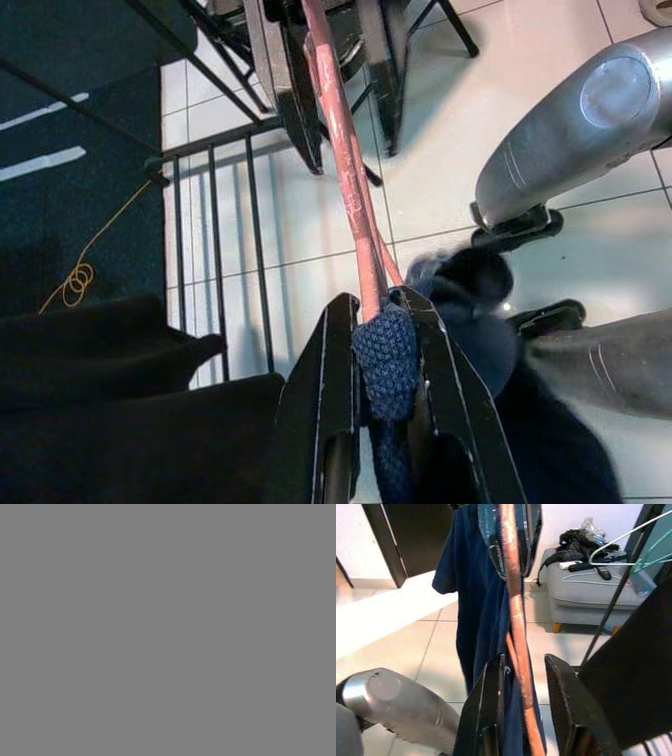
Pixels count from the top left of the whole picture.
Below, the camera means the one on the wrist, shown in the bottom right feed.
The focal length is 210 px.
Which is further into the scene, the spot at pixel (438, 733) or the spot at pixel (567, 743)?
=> spot at pixel (438, 733)
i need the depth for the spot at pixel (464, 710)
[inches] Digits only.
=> 3.0
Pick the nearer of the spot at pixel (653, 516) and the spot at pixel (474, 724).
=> spot at pixel (474, 724)
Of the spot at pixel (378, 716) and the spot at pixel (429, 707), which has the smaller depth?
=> spot at pixel (378, 716)
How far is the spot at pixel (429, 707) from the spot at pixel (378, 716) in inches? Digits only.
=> 3.4
